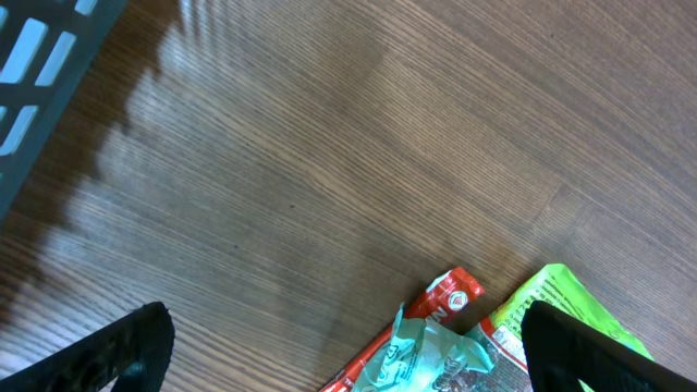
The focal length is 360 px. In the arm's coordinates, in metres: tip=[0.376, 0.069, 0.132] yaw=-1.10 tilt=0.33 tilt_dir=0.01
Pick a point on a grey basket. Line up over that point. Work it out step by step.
Grey basket: at (54, 31)
Going straight down, the gripper lands at: (315, 211)
Gap right in the picture ≈ -0.108 m
Gap up in the picture ≈ 0.091 m
Picture right, in the arm's axes = (cos(yaw), sin(yaw)) = (cos(-1.10), sin(-1.10)) = (0.454, -0.891)
Picture up, in the arm's axes = (-sin(yaw), cos(yaw)) = (0.891, 0.454)
Move = gap right × picture right + gap up × picture up = -0.108 × (0.454, -0.891) + 0.091 × (0.891, 0.454) = (0.032, 0.138) m
Target = tip + move = (0.376, 0.069) + (0.032, 0.138) = (0.408, 0.207) m
Distance to move = √(0.032² + 0.138²) = 0.142 m
Lined up before the move (within 0.02 m)? 0.142 ≥ 0.02, so no
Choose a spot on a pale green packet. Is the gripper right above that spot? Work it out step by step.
Pale green packet: at (419, 363)
Going straight down, the gripper lands at: (315, 211)
Gap right in the picture ≈ 0.059 m
Gap up in the picture ≈ -0.084 m
Picture right, in the arm's axes = (cos(yaw), sin(yaw)) = (cos(-1.10), sin(-1.10)) = (0.454, -0.891)
Picture up, in the arm's axes = (-sin(yaw), cos(yaw)) = (0.891, 0.454)
Move = gap right × picture right + gap up × picture up = 0.059 × (0.454, -0.891) + (-0.084) × (0.891, 0.454) = (-0.048, -0.091) m
Target = tip + move = (0.376, 0.069) + (-0.048, -0.091) = (0.328, -0.022) m
Distance to move = √((-0.048)² + (-0.091)²) = 0.103 m
Lined up (within 0.02 m)? 0.103 ≥ 0.02, so no
